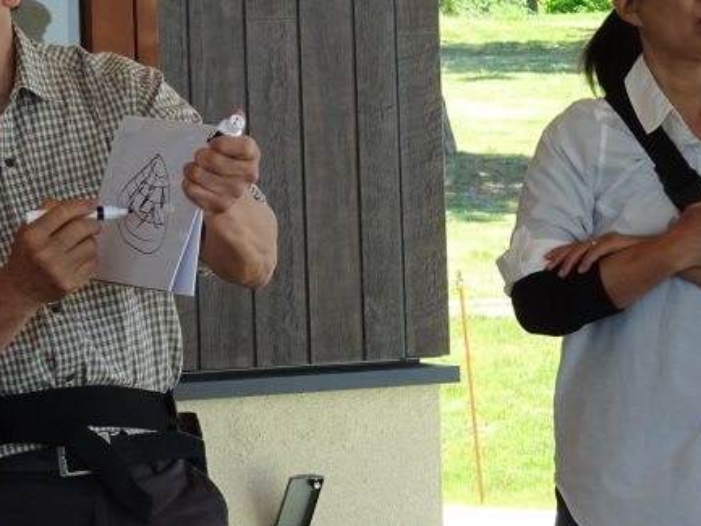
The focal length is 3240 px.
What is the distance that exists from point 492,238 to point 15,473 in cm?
2471

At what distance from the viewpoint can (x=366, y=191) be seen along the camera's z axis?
771 centimetres

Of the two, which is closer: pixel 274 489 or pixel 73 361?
pixel 73 361

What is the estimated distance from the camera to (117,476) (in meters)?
3.98

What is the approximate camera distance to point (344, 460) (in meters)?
7.66

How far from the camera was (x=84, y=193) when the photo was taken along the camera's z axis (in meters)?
4.21

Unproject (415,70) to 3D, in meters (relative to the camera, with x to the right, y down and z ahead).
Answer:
(0.15, -0.46, 7.75)

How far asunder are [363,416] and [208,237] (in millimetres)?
3625

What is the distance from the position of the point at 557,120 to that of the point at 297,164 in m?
2.39

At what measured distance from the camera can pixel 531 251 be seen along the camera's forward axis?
510 centimetres

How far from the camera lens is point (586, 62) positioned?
557 centimetres

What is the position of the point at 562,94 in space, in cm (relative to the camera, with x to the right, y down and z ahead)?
(208, -165, 3177)

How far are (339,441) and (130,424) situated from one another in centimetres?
361

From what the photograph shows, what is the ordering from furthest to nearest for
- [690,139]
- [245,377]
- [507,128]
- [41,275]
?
1. [507,128]
2. [245,377]
3. [690,139]
4. [41,275]

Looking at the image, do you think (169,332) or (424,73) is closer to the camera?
(169,332)

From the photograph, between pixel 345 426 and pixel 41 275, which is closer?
pixel 41 275

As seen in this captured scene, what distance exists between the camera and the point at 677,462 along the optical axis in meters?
4.91

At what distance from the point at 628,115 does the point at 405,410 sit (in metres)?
2.66

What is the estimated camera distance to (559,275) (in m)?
5.00

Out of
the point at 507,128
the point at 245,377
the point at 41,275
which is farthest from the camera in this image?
the point at 507,128

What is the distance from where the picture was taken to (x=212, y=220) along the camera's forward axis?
402 cm

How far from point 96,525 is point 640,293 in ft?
3.94

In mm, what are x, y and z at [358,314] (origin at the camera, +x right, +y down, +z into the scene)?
(19, 123, 7705)
